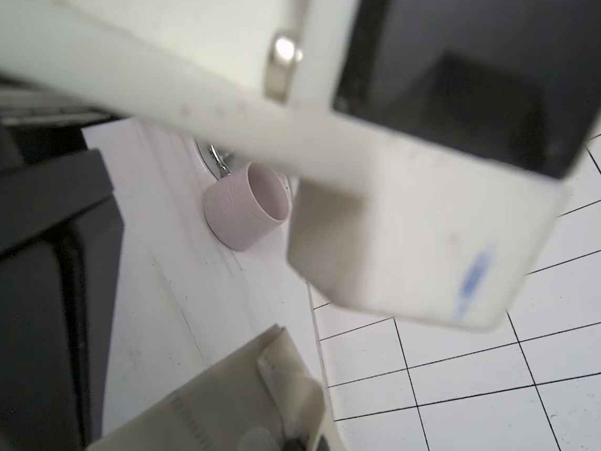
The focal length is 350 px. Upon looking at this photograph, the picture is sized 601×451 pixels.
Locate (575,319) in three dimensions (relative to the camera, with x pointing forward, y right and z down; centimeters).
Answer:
(43.8, 35.4, 11.3)

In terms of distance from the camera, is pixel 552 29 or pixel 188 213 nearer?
pixel 552 29

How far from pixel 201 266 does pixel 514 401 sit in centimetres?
44.9

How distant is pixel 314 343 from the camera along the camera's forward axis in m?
0.596

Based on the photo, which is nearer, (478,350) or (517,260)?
(517,260)

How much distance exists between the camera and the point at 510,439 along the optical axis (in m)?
0.439

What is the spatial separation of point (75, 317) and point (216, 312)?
1.290 feet

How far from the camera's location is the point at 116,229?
0.260 feet

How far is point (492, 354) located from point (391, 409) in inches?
6.86

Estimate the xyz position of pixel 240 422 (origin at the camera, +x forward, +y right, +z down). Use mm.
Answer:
(101, -18, 55)

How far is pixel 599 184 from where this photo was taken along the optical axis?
0.468 meters

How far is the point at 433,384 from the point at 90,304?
0.546 m

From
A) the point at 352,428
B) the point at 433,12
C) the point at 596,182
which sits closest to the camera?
the point at 433,12

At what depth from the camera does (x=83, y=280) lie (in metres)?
0.067

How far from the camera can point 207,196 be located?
20.00 inches

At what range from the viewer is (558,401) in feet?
1.385

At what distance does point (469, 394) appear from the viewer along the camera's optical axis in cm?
48.1

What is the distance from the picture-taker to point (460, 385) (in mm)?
490

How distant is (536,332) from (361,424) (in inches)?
11.59

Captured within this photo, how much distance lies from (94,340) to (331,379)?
0.593 m

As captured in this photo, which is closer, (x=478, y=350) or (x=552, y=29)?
(x=552, y=29)

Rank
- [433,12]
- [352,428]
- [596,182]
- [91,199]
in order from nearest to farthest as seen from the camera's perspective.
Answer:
[433,12]
[91,199]
[596,182]
[352,428]

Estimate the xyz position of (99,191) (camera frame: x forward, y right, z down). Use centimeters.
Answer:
(7.4, -4.2, -0.6)
